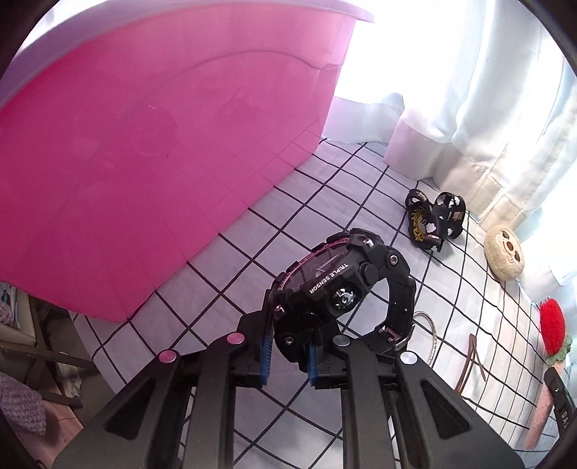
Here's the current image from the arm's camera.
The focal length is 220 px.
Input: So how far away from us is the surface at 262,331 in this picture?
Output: 8.2 centimetres
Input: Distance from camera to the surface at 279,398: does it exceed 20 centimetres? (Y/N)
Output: N
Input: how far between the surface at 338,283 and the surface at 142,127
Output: 9.8 centimetres
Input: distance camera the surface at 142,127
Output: 6.5 centimetres
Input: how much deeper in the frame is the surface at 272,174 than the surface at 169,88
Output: 13.9 centimetres
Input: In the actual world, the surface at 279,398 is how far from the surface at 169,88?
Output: 18.6 centimetres
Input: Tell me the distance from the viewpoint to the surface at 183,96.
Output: 7.0 centimetres
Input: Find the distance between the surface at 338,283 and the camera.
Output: 8.0 centimetres
